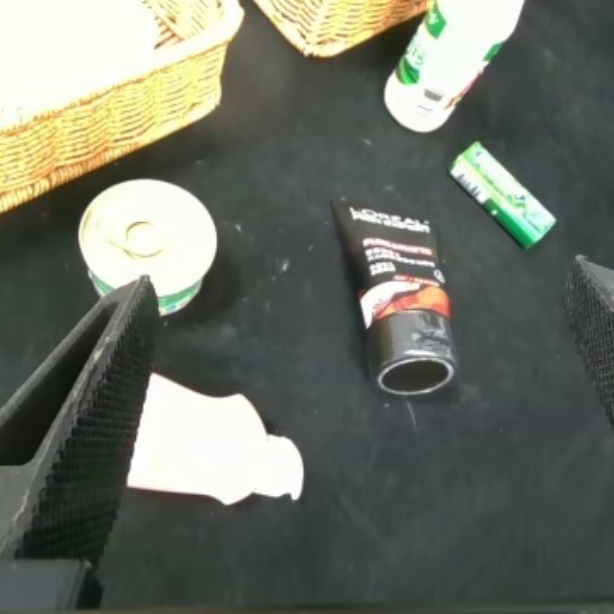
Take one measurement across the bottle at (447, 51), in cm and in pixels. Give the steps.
True size ≈ 4.9 cm
Opposite edges: (418, 30), (478, 74)
Size in pixels = sqrt((478 - 418)^2 + (74 - 30)^2) = 74 px
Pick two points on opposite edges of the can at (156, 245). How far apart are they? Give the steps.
True size ≈ 6.4 cm
Opposite edges: (83, 221), (210, 264)
Size in pixels = sqrt((210 - 83)^2 + (264 - 221)^2) = 134 px
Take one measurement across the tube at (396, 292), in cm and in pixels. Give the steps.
True size ≈ 5.0 cm
Opposite edges: (359, 301), (444, 282)
Size in pixels = sqrt((444 - 359)^2 + (301 - 282)^2) = 87 px
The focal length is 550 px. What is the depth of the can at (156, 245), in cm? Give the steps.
Depth = focal length * true size / size in pixels = 550 * 6.4 / 134 = 26.3 cm
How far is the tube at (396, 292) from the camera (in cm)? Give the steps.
Depth = focal length * true size / size in pixels = 550 * 5.0 / 87 = 31.6 cm
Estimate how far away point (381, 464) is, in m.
0.299
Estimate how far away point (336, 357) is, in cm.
31.8
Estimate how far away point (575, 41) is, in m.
0.513
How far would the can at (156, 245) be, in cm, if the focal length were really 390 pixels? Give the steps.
Depth = focal length * true size / size in pixels = 390 * 6.4 / 134 = 18.6 cm
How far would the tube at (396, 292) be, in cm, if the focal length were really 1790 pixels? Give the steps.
Depth = focal length * true size / size in pixels = 1790 * 5.0 / 87 = 102.9 cm
